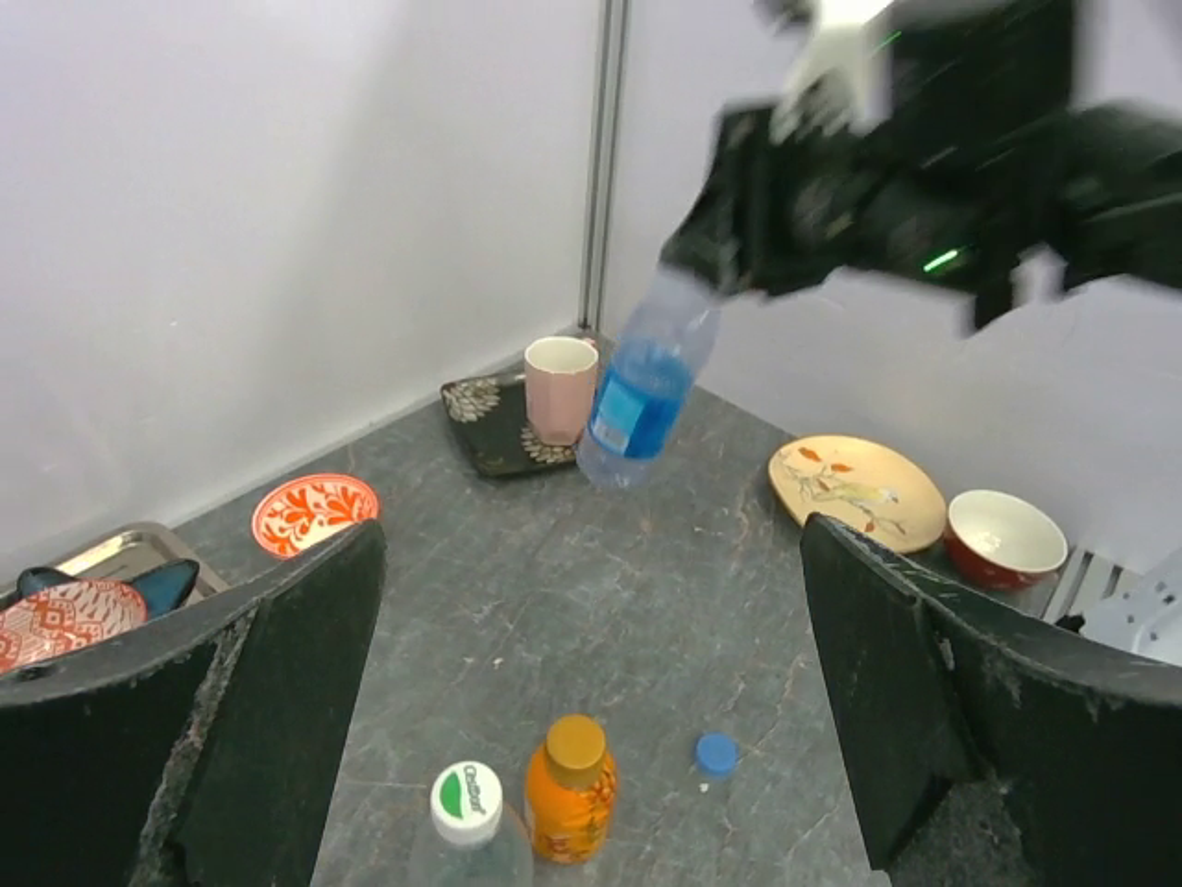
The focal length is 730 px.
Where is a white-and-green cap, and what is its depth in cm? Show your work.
Position in the image: (466, 793)
Edge pixels: (431, 803), (501, 803)
Apparent size = 501 - 431 = 70 px
Actual size ≈ 3.1 cm
Depth = focal length · actual size / apparent size = 730 · 3.1 / 70 = 32.3 cm
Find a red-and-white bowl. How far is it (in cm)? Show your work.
Position in the image: (1003, 544)
Edge pixels: (944, 539), (1066, 539)
Apparent size = 1066 - 944 = 122 px
Actual size ≈ 11.8 cm
Depth = focal length · actual size / apparent size = 730 · 11.8 / 122 = 70.6 cm
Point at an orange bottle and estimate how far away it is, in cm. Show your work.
Position in the image: (573, 767)
Edge pixels: (525, 789), (615, 789)
Apparent size = 615 - 525 = 90 px
Actual size ≈ 6.1 cm
Depth = focal length · actual size / apparent size = 730 · 6.1 / 90 = 49.5 cm
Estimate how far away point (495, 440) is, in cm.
86.5
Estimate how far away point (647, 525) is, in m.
0.790
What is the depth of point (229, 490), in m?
0.783
